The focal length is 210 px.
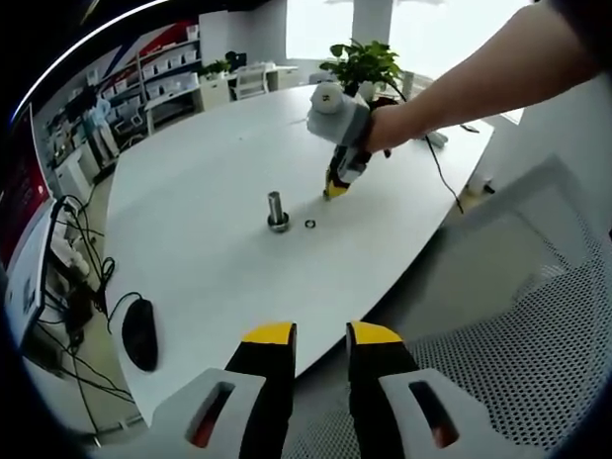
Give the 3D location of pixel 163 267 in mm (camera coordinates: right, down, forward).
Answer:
(-254, 67, 304)

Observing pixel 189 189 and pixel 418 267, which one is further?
pixel 189 189

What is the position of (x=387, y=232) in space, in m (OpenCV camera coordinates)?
(0.139, 0.006, 0.341)

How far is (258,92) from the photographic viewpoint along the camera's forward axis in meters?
2.892

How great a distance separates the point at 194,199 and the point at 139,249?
16.8cm

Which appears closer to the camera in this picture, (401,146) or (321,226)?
(321,226)

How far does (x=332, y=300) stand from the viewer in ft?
0.882

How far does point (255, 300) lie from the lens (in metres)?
0.271

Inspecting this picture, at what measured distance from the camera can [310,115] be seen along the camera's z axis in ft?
0.767

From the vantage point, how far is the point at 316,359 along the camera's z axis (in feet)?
0.712

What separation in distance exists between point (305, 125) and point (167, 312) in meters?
0.678

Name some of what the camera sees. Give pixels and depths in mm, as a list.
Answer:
- threaded stud (277, 210): 320 mm
- desk (217, 257): 317 mm
- washer (309, 224): 359 mm

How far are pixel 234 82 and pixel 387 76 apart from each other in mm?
3070

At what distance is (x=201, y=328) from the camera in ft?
0.787

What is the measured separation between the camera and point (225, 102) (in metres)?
2.751

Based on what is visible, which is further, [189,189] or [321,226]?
[189,189]

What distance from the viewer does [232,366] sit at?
6.6cm

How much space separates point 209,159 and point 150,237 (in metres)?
0.289
